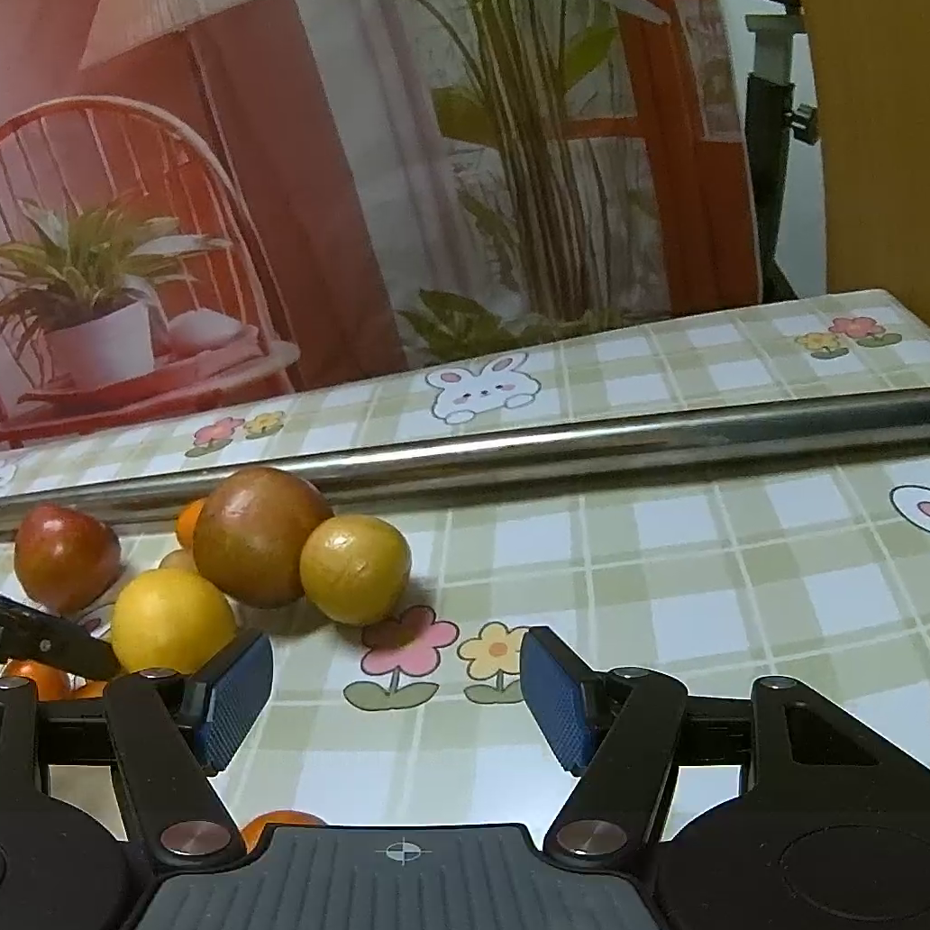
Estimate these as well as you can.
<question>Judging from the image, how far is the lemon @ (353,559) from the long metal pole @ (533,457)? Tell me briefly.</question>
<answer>I'd say 10.8 centimetres.</answer>
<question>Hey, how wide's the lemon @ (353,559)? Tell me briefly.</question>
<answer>Roughly 4.6 centimetres.</answer>
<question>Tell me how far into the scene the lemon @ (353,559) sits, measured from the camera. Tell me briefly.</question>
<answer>Roughly 27.5 centimetres from the viewpoint.</answer>
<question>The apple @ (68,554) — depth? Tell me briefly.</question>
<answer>About 33.8 centimetres.</answer>
